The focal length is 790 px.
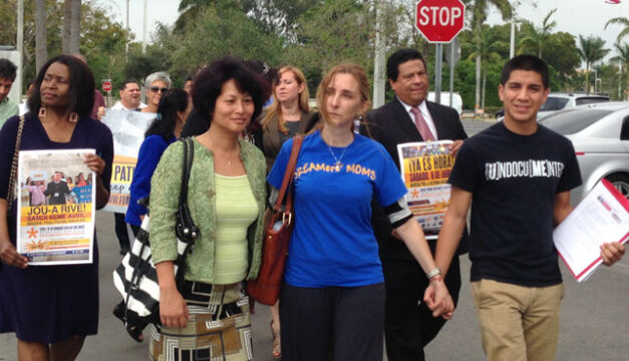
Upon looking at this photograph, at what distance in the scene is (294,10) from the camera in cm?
7650

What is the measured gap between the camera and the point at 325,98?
3576 mm

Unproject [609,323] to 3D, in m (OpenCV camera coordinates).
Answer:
(2.47, 1.20, 6.59)

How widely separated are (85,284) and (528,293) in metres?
2.20

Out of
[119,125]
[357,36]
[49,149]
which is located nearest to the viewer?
[49,149]

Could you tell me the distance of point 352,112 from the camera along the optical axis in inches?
139

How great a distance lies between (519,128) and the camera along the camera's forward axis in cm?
379

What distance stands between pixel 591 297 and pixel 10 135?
569cm

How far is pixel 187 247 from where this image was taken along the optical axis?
3.22m

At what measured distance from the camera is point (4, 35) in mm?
44469

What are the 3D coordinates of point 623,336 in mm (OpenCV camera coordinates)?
(2442, 1233, 6219)

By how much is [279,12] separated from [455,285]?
75.5m

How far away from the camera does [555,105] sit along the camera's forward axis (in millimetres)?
24578

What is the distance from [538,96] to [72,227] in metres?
2.36

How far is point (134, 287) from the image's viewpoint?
3.27m

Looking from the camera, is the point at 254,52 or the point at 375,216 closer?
the point at 375,216

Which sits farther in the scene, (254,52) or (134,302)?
(254,52)

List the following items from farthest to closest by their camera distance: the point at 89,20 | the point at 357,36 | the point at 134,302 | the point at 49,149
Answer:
the point at 89,20 > the point at 357,36 > the point at 49,149 > the point at 134,302

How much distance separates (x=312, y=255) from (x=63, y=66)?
1652mm

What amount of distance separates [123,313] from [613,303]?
5.34 metres

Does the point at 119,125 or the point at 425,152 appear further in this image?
the point at 119,125

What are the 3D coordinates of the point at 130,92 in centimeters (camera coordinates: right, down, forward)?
(-213, -102, 915)

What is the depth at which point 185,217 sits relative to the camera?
3.22 m
